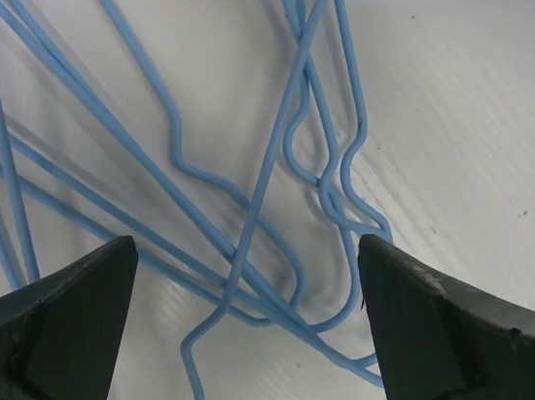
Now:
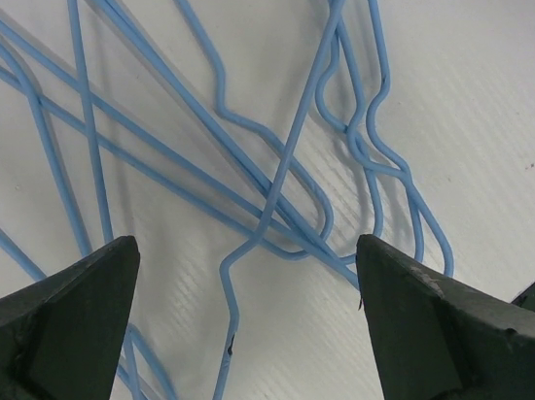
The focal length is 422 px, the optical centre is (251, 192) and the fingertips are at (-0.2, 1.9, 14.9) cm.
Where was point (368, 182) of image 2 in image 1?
[343, 242]
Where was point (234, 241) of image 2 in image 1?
[199, 313]
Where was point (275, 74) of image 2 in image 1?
[239, 122]
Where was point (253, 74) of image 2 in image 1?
[214, 124]
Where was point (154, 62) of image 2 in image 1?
[102, 111]
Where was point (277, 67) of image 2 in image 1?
[240, 114]
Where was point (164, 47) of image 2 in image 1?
[116, 97]
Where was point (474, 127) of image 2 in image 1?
[461, 174]
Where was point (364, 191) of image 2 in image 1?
[340, 257]
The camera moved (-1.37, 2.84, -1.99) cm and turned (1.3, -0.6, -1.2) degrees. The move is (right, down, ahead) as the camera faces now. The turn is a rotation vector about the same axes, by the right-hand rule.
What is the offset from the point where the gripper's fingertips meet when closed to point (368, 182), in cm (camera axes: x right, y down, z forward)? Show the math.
Match in image 1: (343, 242)
Lens distortion: small
With the camera's turn undone = (343, 242) rotated by (-1.3, 0.6, 1.2) degrees = (347, 254)
Parallax in y = 254 - 182 = 72 px
Pixels from centre = 254 - 192 = 62 px
Depth = (focal length · move down - pixels from centre · move ahead) / parallax = (422 · 2.84 - 62 · (-1.99)) / 72 = (1198.48 - (-123.38)) / 72 = 1321.86 / 72 = 18.4 cm
Right of the camera = (x - centre x) · depth / focal length = (368 - 251) · 18.4 / 422 = 5.1 cm
Down from the camera = (y - centre y) · depth / focal length = (182 - 192) · 18.4 / 422 = -0.4 cm
Offset = (right, down, depth) - fingertips = (5.1, -0.4, 18.4) - (-0.2, 1.9, 14.9) = (5.3, -2.3, 3.5) cm
Would closing now pinch that exact spot? no
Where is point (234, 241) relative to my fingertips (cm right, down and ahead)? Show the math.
Match in image 1: (199, 313)
Lens distortion: small
With the camera's turn undone = (199, 313) rotated by (-1.3, 0.6, 1.2) degrees = (201, 322)
Parallax in y = 322 - 241 = 81 px
Pixels from centre = 322 - 192 = 130 px
Depth = (focal length · move down - pixels from centre · move ahead) / parallax = (422 · 2.84 - 130 · (-1.99)) / 81 = (1198.48 - (-258.7)) / 81 = 1457.18 / 81 = 18.0 cm
Right of the camera = (x - centre x) · depth / focal length = (234 - 251) · 18.0 / 422 = -0.7 cm
Down from the camera = (y - centre y) · depth / focal length = (241 - 192) · 18.0 / 422 = 2.1 cm
Offset = (right, down, depth) - fingertips = (-0.7, 2.1, 18.0) - (-0.2, 1.9, 14.9) = (-0.5, 0.2, 3.1) cm
Would closing now pinch that exact spot? no
